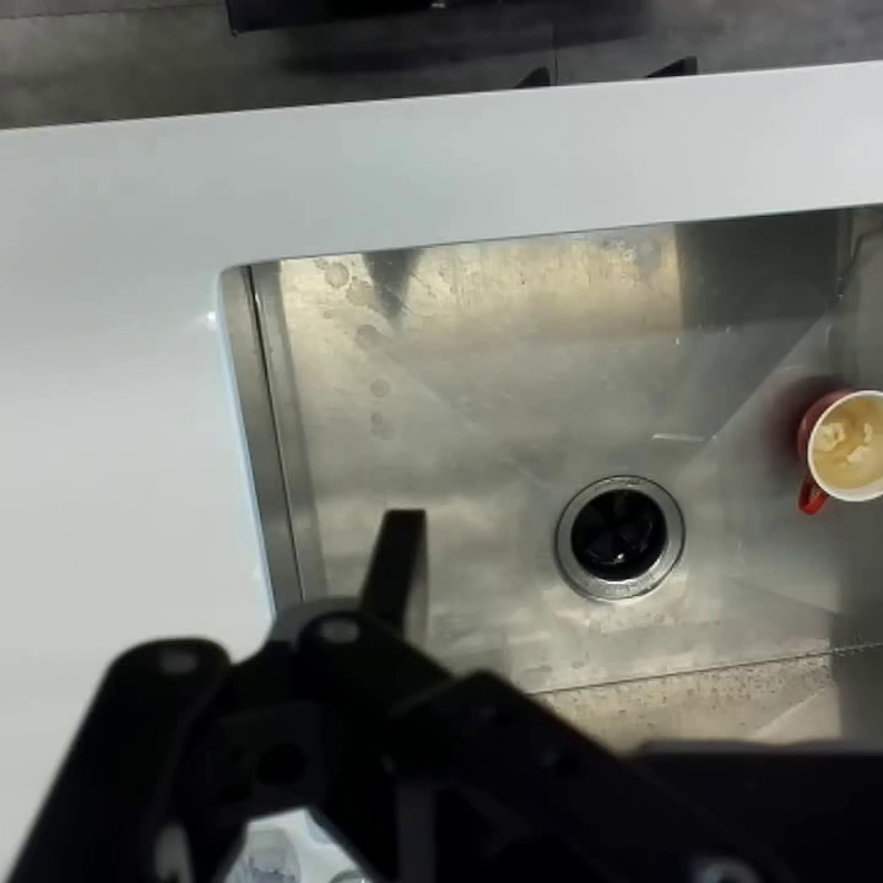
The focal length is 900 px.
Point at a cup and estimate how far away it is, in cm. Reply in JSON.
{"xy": [859, 447], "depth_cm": 71.4}
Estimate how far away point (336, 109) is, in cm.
52.7
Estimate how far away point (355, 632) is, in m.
0.115
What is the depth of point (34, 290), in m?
0.534
